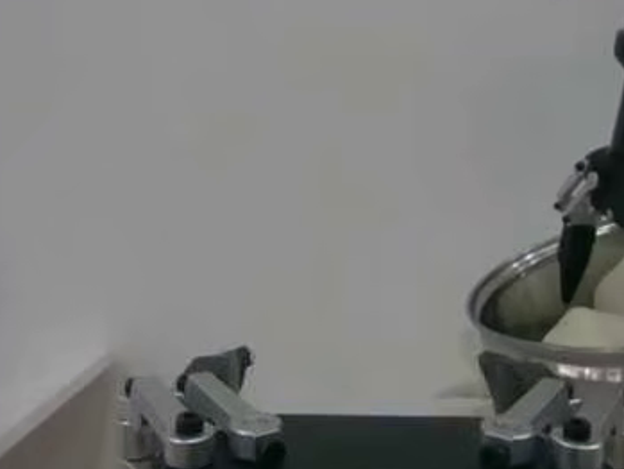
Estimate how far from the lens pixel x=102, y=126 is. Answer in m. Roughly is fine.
0.71

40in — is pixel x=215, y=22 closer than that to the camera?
Yes

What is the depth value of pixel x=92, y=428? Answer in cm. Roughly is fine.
78

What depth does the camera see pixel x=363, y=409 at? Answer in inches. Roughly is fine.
29

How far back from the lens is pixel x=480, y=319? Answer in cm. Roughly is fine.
39

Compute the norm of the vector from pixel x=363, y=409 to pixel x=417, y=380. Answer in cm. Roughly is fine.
8

